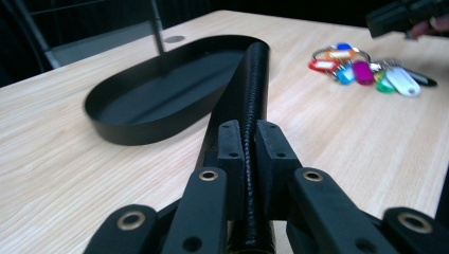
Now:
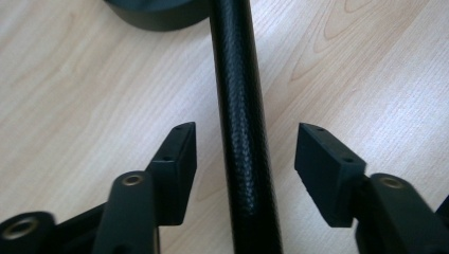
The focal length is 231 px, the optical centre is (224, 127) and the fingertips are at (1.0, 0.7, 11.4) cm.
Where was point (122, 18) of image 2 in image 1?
[99, 133]
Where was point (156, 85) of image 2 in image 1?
[103, 183]
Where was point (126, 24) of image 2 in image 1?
[100, 139]
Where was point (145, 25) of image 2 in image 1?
[117, 139]
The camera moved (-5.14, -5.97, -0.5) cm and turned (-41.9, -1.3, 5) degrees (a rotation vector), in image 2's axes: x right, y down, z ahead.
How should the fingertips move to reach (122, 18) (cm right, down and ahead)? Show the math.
Match in image 1: (99, 133)
Lens distortion: small
With the camera's turn undone = (99, 133) rotated by (41.9, 1.3, -5) degrees = (64, -51)
Parallax in y = -51 - 18 = -69 px
Pixels from centre = -51 - 127 = -178 px
Depth = (focal length * move down - pixels from centre * move ahead) / parallax = (231 * (-5.97) - (-178) * (-0.5)) / (-69) = (-1379.07 - 89) / (-69) = -1468.07 / (-69) = 21.3 cm
Right of the camera: about -9.6 cm
Down from the camera: about -10.2 cm
Offset = (right, down, depth) - fingertips = (-9.6, -10.2, 21.3) - (1.0, 0.7, 11.4) = (-10.6, -10.9, 9.9) cm
Is that point where the fingertips would close? no
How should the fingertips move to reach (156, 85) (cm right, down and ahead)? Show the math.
Match in image 1: (103, 183)
Lens distortion: small
With the camera's turn undone = (103, 183) rotated by (41.9, 1.3, -5) degrees = (98, 15)
Parallax in y = 15 - 85 = -70 px
Pixels from centre = 15 - 127 = -112 px
Depth = (focal length * move down - pixels from centre * move ahead) / parallax = (231 * (-5.97) - (-112) * (-0.5)) / (-70) = (-1379.07 - 56) / (-70) = -1435.07 / (-70) = 20.5 cm
Right of the camera = (x - centre x) * depth / focal length = (156 - 224) * 20.5 / 231 = -6.0 cm
Down from the camera = (y - centre y) * depth / focal length = (85 - 127) * 20.5 / 231 = -3.7 cm
Offset = (right, down, depth) - fingertips = (-6.0, -3.7, 20.5) - (1.0, 0.7, 11.4) = (-7.0, -4.4, 9.1) cm
Is that point where the fingertips would close? no
